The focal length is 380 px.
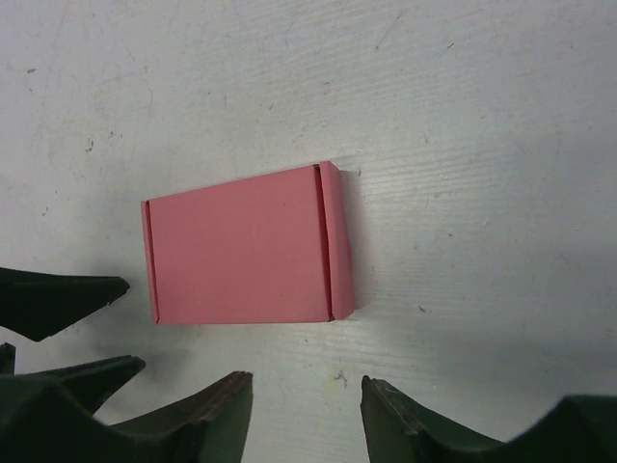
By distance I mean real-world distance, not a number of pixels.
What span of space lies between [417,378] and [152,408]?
0.20 m

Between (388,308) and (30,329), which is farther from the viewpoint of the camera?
(30,329)

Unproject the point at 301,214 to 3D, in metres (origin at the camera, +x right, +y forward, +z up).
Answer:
(-0.003, 0.196, 0.008)

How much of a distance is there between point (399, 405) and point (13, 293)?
253 mm

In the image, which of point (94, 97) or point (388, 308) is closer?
point (388, 308)

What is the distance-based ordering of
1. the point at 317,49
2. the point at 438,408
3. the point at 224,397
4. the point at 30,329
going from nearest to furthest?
the point at 224,397 → the point at 438,408 → the point at 317,49 → the point at 30,329

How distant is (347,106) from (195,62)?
11.9cm

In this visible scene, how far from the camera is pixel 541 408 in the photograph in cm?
17.3

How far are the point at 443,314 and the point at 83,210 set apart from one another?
0.28 meters

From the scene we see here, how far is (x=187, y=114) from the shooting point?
0.26 metres

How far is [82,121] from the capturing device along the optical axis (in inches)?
12.19

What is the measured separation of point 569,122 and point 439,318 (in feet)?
0.35

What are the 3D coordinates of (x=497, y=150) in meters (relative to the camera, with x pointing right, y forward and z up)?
(0.091, 0.180, 0.038)

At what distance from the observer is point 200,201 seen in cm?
22.4

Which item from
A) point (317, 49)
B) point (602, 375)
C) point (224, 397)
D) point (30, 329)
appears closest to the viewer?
point (224, 397)

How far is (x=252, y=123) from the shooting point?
0.24 meters

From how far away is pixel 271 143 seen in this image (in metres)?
0.23

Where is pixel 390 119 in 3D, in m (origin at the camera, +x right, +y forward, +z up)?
(0.045, 0.202, 0.059)

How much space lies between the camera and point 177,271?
23.2 cm

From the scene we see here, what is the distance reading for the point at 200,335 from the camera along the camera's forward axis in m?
0.26

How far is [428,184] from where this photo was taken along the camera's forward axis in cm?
19.4

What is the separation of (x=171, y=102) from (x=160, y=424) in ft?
0.80
